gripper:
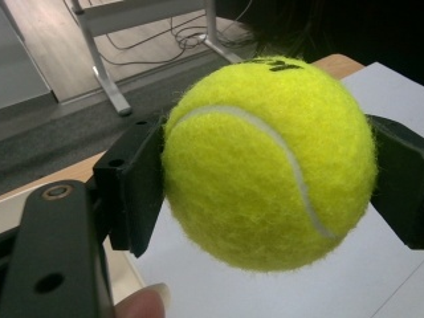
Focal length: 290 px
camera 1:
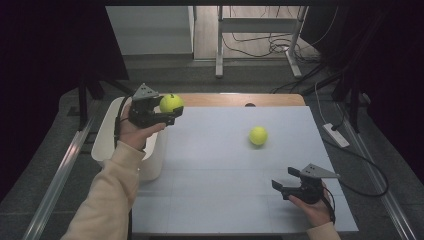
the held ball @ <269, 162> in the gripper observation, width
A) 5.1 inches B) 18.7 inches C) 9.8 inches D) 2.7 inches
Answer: D) 2.7 inches
